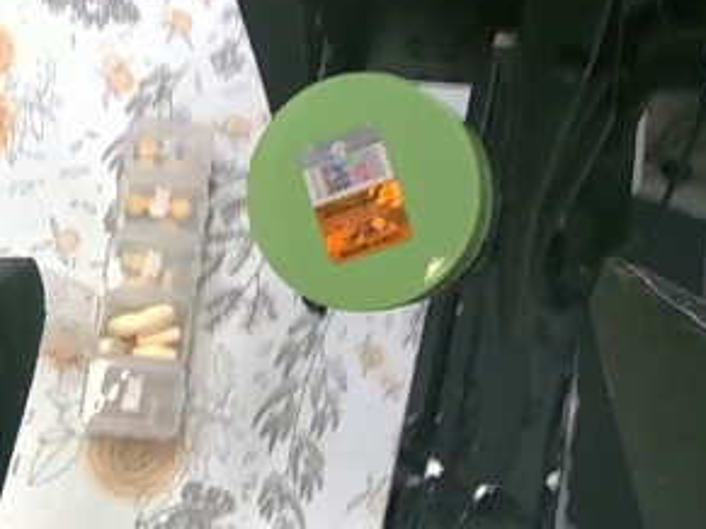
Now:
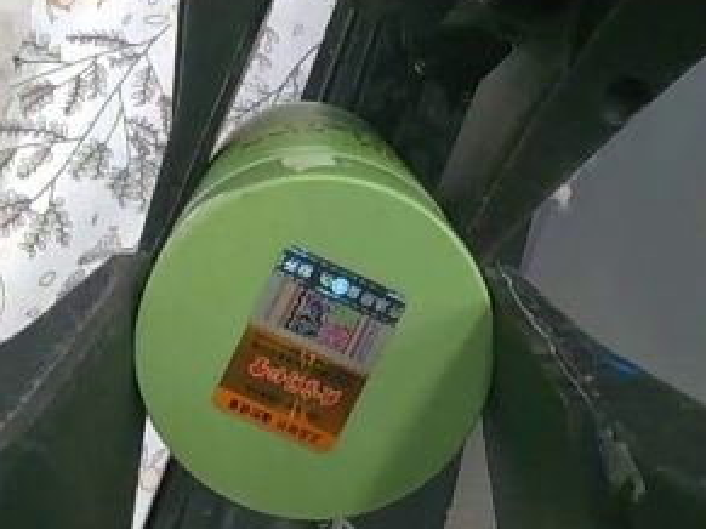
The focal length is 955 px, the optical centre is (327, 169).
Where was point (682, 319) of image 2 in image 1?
out of view
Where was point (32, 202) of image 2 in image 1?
[244, 291]
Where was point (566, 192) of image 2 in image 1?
out of view
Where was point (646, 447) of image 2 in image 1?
on the gripper
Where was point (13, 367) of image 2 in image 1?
on the gripper
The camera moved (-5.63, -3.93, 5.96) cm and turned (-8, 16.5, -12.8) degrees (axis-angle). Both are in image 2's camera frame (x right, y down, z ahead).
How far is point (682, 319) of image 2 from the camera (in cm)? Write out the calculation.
Match in image 1: out of view, so can't triangulate
Depth by eye ~ 53.3 cm
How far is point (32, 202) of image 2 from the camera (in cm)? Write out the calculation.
Match in image 1: (244, 291)
Lens distortion: small
Corrected for the turn = (244, 291) rotated by (8, -16.5, 12.8) degrees = (-57, 106)
Disparity in y = 106 - 202 = -96 px
Pixels from centre = 106 - 169 = -63 px
Depth = (focal length * move down - pixels from centre * move ahead) / disparity = (955 * (-3.93) - (-63) * 5.96) / (-96) = (-3753.15 - (-375.48)) / (-96) = -3377.67 / (-96) = 35.2 cm
